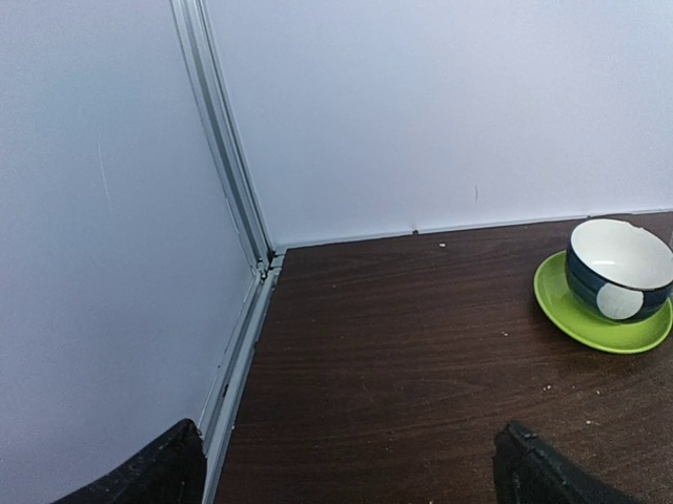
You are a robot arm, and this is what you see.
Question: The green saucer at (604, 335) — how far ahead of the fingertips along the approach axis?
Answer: 14.1 cm

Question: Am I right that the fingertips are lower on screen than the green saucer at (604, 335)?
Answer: yes

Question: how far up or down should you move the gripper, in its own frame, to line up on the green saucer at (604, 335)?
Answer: 7.5 cm down

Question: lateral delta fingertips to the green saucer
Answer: 22.5 cm to the right

